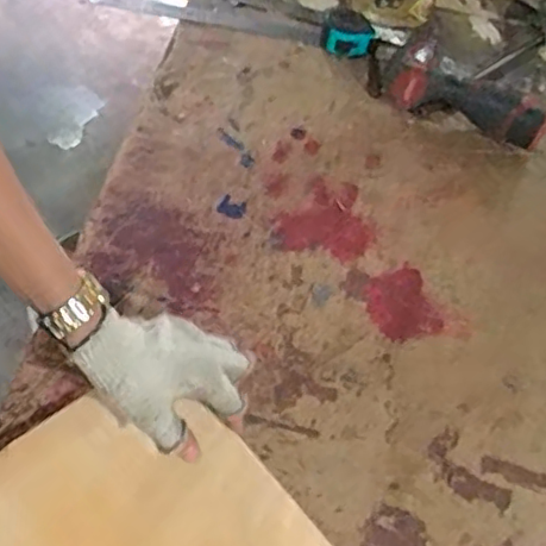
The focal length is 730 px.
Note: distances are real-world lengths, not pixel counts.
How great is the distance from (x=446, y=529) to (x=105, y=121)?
143.7cm

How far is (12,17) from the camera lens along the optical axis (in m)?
1.939

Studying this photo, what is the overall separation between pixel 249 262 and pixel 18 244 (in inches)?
11.15

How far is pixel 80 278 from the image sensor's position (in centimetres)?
50.5

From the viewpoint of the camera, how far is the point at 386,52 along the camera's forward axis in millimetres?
950

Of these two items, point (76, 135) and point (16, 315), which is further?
point (76, 135)

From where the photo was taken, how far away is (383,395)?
0.654 meters

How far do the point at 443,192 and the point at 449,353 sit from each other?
0.680 ft

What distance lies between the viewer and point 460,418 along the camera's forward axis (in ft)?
2.135

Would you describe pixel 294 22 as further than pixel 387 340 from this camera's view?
Yes

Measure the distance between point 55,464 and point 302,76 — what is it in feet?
1.854

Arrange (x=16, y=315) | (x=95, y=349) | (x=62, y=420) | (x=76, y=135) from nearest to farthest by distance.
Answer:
1. (x=95, y=349)
2. (x=62, y=420)
3. (x=16, y=315)
4. (x=76, y=135)

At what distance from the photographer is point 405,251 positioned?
757 millimetres

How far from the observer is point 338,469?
0.607 metres

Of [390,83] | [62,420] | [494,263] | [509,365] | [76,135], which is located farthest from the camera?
[76,135]

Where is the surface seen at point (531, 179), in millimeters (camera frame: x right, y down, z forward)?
(281, -104, 844)

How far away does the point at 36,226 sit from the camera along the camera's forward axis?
484 mm

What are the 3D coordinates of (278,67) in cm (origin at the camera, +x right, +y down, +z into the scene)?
(0.5, -25.3, 90.3)

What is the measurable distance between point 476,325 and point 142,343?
0.345 metres

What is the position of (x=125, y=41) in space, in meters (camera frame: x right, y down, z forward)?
(-0.419, -0.654, 2.015)

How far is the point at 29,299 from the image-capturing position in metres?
0.495

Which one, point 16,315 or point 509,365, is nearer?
point 509,365

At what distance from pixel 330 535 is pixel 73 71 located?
1.598 meters
